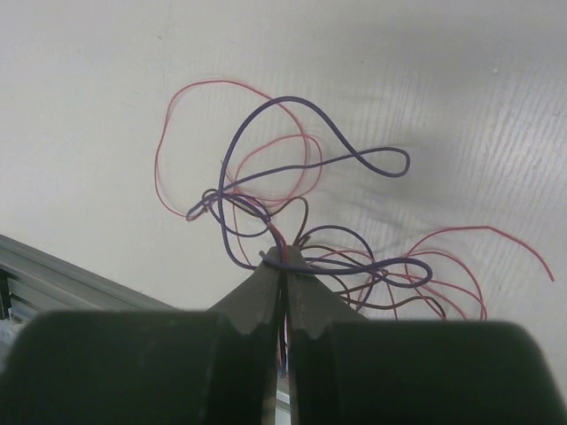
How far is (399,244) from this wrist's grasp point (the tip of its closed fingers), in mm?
112

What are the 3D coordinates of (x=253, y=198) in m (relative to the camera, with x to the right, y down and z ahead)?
(-0.027, -0.008, 0.262)

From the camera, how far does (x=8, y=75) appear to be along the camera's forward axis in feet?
1.076

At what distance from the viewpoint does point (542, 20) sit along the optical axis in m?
0.179

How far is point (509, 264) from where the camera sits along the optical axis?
0.211 m

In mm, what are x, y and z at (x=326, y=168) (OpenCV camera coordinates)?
(25, -28, 237)

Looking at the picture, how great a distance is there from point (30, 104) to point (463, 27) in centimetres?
36.6

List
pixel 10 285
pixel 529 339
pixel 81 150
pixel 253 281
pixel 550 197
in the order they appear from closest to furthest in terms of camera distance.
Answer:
pixel 529 339
pixel 253 281
pixel 550 197
pixel 81 150
pixel 10 285

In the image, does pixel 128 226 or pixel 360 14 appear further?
pixel 128 226

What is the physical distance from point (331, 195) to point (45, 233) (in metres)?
0.317

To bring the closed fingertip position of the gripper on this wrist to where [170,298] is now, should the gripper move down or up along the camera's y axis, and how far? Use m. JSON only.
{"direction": "down", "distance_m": 0.066}

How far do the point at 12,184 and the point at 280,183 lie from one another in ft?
1.016

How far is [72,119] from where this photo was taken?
31.2 centimetres

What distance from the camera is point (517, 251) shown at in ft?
0.680

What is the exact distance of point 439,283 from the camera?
0.752 feet

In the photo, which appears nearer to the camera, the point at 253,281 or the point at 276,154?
the point at 253,281

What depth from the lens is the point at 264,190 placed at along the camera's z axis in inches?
10.18

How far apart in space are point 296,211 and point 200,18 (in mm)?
151

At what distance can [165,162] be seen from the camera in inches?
11.24

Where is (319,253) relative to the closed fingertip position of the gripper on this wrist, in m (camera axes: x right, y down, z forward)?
(0.023, 0.015, 0.106)

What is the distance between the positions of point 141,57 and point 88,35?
2.22 inches

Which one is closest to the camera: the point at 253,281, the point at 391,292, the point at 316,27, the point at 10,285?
the point at 253,281

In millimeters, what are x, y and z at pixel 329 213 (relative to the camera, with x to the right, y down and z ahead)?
(28, 3, 245)

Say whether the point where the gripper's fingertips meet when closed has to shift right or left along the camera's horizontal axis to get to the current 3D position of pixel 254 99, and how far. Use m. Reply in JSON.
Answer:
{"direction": "left", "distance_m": 0.023}

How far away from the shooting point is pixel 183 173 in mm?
282

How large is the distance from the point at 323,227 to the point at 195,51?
0.157m

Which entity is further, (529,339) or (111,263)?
(111,263)
